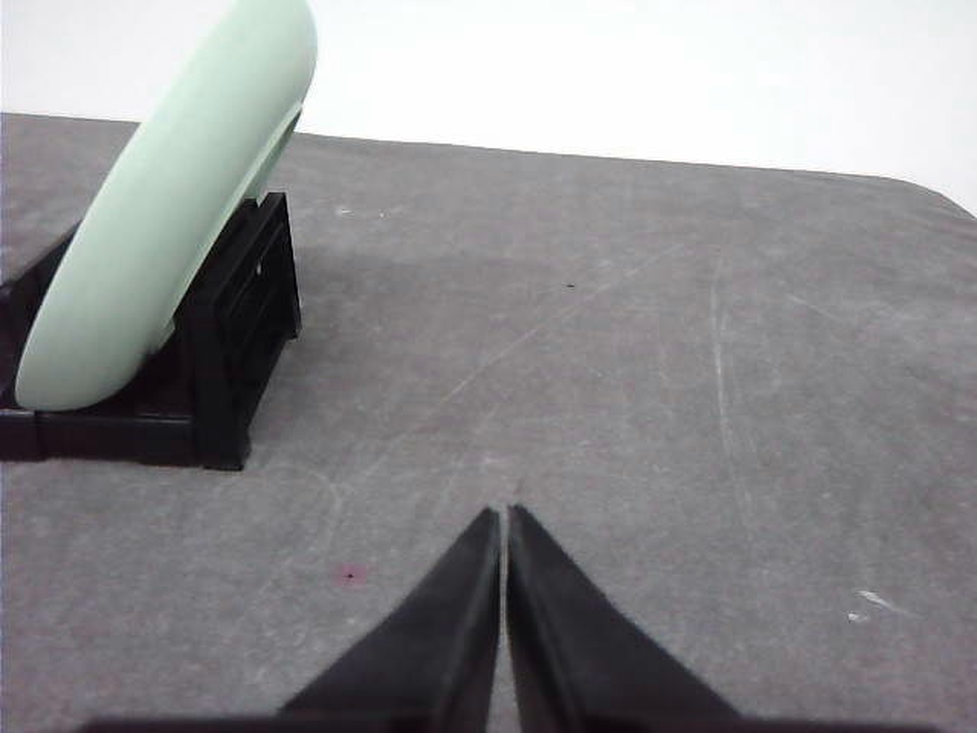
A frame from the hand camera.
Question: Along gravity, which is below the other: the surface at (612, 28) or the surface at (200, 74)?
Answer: The surface at (612, 28).

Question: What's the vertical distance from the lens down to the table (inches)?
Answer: 8 inches.

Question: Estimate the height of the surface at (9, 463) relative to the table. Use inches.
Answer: 0 inches.

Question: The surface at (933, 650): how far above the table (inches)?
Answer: 0 inches.

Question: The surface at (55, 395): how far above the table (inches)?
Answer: 2 inches.

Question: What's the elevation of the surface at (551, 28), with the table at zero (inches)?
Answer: 4 inches.

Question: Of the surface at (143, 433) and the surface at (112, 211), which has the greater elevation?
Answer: The surface at (112, 211).

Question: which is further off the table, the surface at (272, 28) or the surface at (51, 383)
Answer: The surface at (272, 28).

